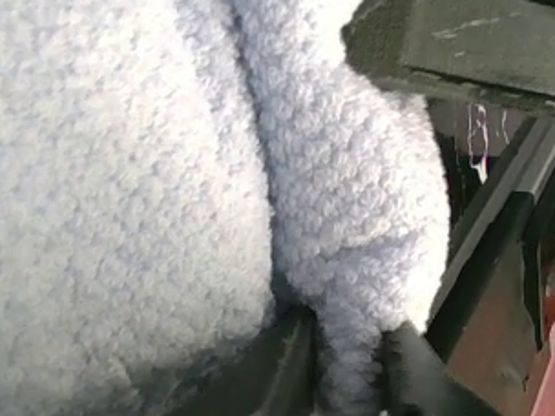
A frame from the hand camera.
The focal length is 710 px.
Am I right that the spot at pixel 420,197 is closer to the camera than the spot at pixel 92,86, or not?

No.

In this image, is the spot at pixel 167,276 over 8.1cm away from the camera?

Yes.

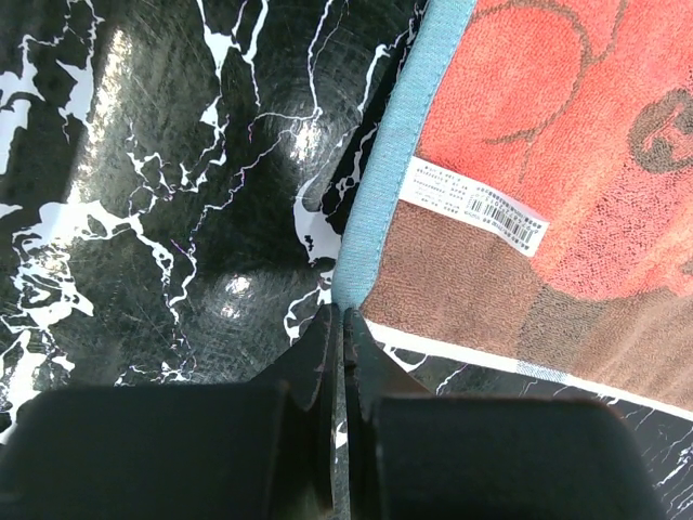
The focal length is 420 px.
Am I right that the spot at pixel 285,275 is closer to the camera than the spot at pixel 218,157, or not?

No.

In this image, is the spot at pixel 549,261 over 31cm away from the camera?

No.

